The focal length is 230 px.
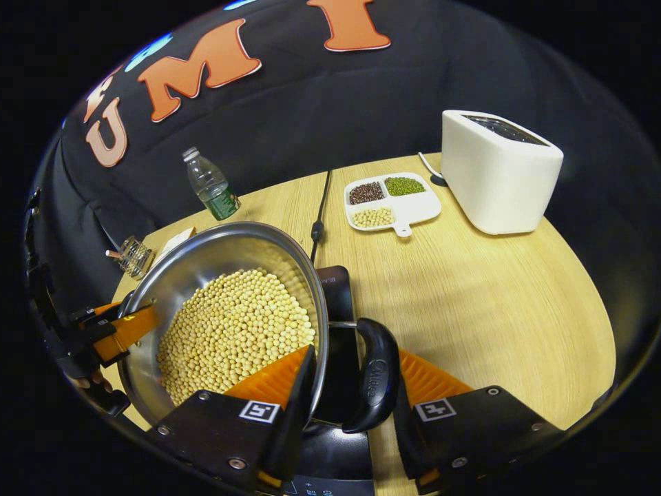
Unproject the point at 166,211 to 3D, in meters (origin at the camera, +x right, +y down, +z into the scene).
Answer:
(-0.610, -0.157, 0.641)

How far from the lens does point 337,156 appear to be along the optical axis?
523 millimetres

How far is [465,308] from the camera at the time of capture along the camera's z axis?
0.190 m

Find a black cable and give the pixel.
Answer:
(319, 231)

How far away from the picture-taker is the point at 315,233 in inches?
12.45

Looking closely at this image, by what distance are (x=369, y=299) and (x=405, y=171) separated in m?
0.318

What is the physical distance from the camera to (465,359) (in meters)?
0.152

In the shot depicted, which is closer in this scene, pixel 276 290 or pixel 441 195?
pixel 276 290

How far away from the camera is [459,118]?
0.213 m

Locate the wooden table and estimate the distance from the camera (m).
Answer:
[488,289], 0.193 m

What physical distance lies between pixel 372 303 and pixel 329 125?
0.455m

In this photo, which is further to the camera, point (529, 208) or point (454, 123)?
point (454, 123)

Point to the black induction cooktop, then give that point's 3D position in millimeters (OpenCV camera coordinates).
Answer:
(336, 289), at (5, 44, 203)

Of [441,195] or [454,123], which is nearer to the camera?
[454,123]

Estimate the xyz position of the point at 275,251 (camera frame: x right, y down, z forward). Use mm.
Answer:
(-51, 3, 198)

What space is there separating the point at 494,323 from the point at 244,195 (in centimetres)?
64.1

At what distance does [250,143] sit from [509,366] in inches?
26.39

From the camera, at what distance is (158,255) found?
0.512 meters

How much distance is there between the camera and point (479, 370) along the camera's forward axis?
0.452 feet

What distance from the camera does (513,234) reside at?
0.227 metres
